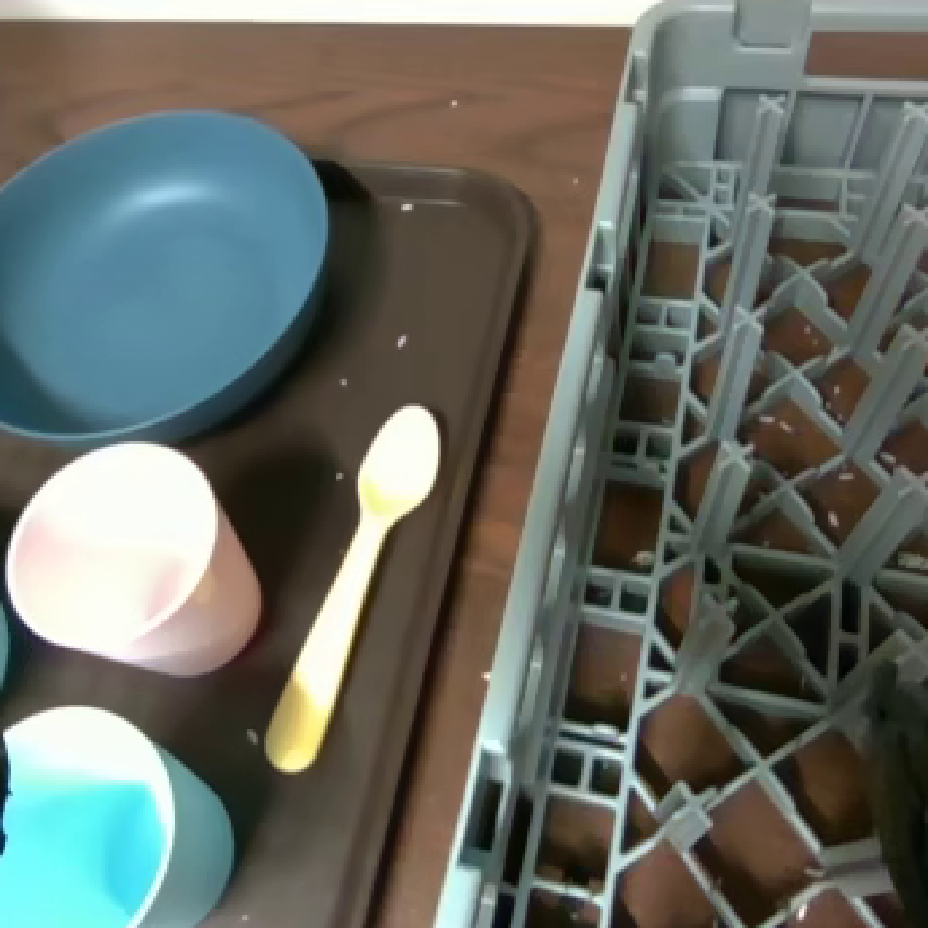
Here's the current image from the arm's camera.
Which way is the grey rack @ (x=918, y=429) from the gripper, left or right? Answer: right
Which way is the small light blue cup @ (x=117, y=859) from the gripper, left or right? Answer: left
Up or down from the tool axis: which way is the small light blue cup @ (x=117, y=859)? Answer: down
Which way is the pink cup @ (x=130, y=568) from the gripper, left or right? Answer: left
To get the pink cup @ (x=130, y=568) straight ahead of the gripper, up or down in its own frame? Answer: down
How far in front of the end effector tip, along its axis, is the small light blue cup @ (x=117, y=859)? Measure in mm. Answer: approx. 161 millimetres
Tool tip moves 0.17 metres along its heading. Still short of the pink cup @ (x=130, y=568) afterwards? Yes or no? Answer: yes
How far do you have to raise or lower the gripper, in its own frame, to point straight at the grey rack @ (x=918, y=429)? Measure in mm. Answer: 72 millimetres down
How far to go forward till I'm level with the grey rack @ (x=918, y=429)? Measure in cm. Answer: approx. 25.7 centimetres
